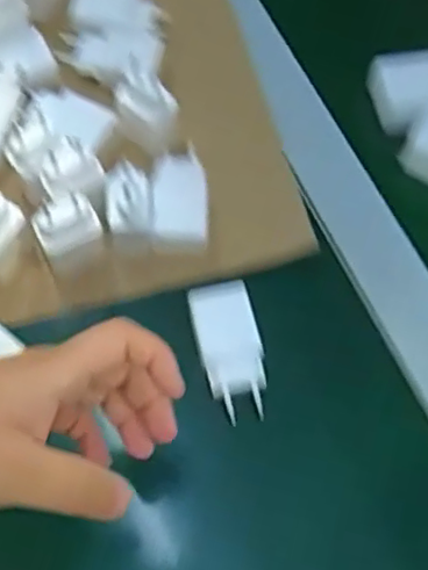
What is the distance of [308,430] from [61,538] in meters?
0.166

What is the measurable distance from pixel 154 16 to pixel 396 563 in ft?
1.380

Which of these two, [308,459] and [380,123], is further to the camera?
[380,123]

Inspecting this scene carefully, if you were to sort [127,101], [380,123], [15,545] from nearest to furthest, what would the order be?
[15,545] → [127,101] → [380,123]

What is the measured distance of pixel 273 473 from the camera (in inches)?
17.84

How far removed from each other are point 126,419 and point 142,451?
0.65 inches

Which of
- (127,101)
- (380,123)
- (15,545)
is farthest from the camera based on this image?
(380,123)

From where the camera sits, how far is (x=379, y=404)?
1.520 ft

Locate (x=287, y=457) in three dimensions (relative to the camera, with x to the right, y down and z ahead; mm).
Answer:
(45, 106, 454)

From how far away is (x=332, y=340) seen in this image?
478 millimetres

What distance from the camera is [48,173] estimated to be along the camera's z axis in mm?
451

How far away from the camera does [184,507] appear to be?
1.492 ft

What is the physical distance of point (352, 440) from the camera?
0.454m

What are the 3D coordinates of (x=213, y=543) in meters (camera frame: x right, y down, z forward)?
(-0.001, 0.158, 0.451)

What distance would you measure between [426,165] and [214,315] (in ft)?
0.685

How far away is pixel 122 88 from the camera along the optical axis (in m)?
0.486

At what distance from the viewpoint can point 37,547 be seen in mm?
443

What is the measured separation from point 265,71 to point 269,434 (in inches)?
11.60

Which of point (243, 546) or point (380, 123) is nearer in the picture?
point (243, 546)

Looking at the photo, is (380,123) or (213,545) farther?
(380,123)

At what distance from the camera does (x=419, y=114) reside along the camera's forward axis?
0.543 m

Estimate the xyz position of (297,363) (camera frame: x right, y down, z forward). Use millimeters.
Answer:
(53, 50, 472)

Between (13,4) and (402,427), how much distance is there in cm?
39.9
